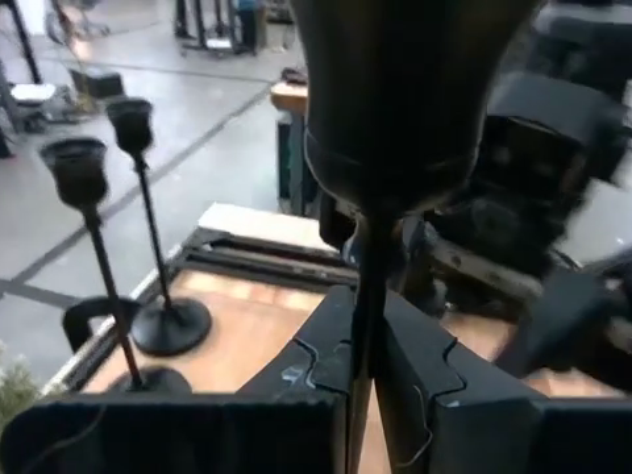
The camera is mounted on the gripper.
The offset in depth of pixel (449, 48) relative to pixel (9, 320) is -165 cm.
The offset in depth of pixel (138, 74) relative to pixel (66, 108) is 103 cm.
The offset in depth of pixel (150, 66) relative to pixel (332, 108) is 485 cm.
